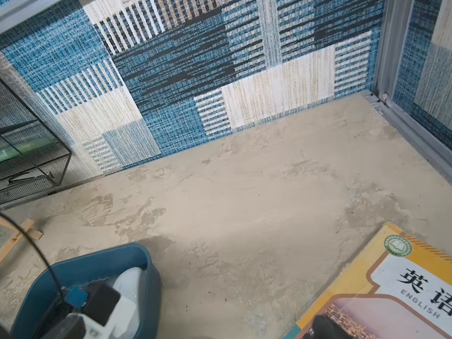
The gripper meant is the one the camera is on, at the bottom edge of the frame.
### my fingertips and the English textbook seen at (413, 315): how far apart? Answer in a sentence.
Measured from the fingertips, the English textbook seen at (413, 315) is 30.4 centimetres away.

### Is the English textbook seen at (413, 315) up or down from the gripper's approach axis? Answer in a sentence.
To aim directly at the English textbook seen at (413, 315), the end effector must shift, in its own frame, down.

